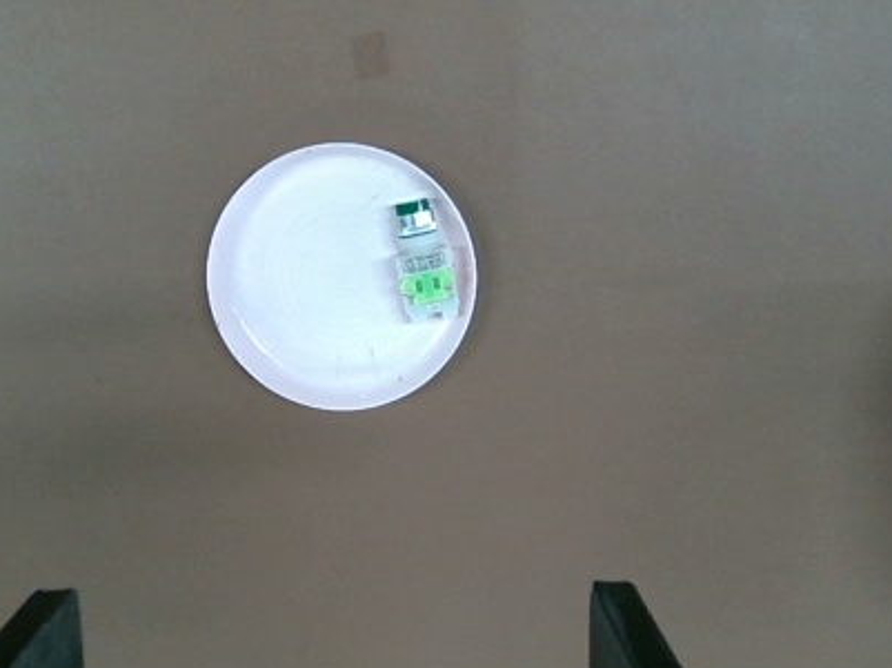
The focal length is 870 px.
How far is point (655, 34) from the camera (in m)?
0.579
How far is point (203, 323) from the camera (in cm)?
61.3
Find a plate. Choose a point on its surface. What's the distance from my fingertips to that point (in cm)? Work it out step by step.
Where the fingertips would meet: at (342, 602), depth ≈ 16.4 cm
Plate: at (303, 279), depth ≈ 60.4 cm
Ahead = object depth - fingertip depth = 60.4 - 16.4 = 44.0 cm
Right of the fingertips ≈ -5.4 cm
Down from the fingertips ≈ -6.0 cm
Total distance = √(ahead² + right² + down²) = √(44.0² + (-5.4)² + (-6.0)²) = 44.7 cm
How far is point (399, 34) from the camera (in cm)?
58.3
